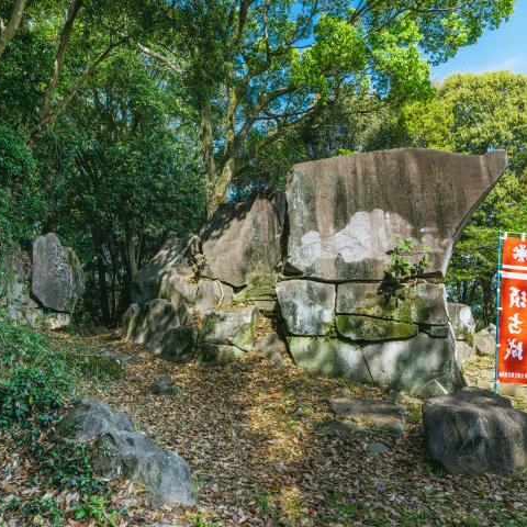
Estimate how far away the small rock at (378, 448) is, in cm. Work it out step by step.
Endpoints: (365, 449), (388, 449)
Actual size ≈ 27.4 cm
Size in pixels = 388 - 365 = 23 px
Focal length ≈ 420 px
Depth = focal length × actual size / size in pixels = 420 × 27.4 / 23 = 500.3 cm
